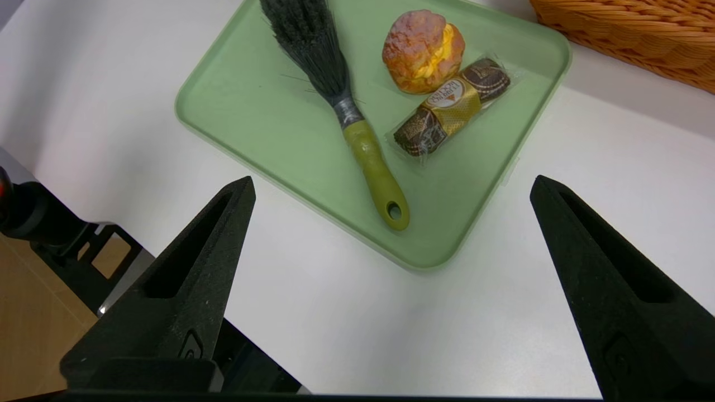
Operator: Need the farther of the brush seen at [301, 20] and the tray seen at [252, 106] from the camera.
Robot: tray
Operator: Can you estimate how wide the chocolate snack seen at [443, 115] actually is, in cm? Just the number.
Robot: 4.1
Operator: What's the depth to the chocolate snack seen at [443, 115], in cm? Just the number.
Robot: 32.6
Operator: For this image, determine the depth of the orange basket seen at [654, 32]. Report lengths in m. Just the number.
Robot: 0.252
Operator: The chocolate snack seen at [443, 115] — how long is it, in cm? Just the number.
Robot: 11.3
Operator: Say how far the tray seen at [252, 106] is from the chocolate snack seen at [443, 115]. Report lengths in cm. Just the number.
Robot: 22.5
